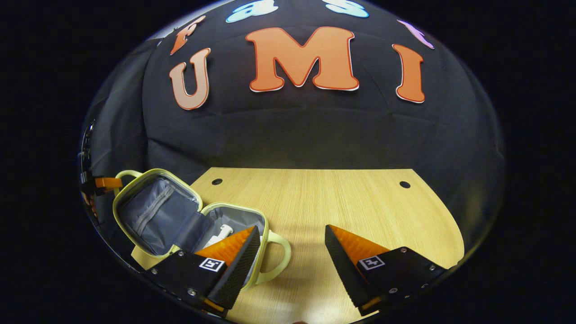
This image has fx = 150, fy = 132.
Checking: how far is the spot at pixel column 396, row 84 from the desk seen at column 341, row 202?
Approximately 20.2 inches.
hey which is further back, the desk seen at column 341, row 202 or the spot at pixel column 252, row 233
Farther: the desk seen at column 341, row 202
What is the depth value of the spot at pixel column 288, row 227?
I'd estimate 14.7 inches.
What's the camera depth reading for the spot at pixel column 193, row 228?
11.2 inches, roughly.
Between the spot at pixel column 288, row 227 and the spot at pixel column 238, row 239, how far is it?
About 11.3 inches apart.
